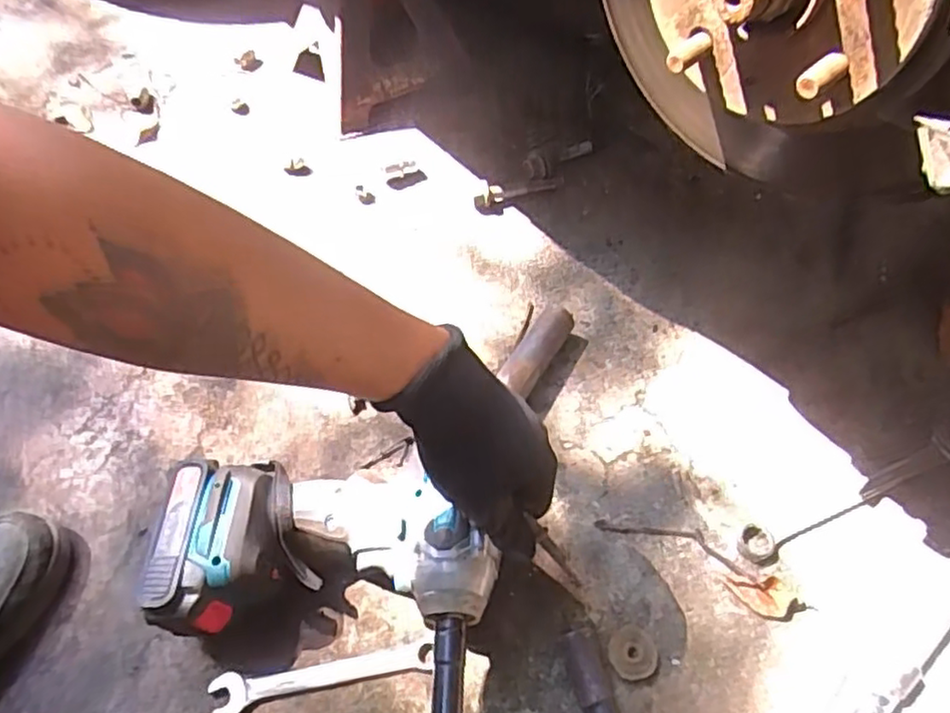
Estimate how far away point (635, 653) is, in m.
0.486
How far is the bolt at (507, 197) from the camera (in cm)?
73.1
